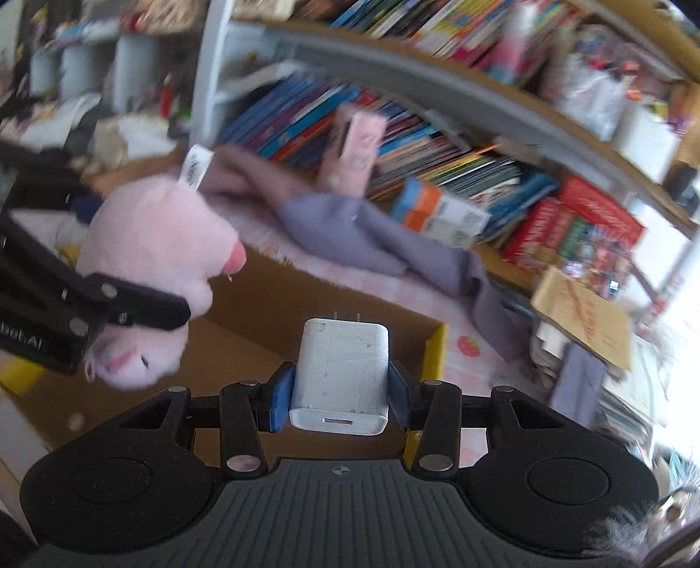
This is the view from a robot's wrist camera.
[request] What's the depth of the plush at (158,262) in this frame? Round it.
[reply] 12 cm.
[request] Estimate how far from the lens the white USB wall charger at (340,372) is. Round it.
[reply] 13 cm.
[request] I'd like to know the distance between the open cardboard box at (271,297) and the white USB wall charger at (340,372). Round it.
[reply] 17 cm.
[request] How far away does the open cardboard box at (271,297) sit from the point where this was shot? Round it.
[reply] 29 cm.
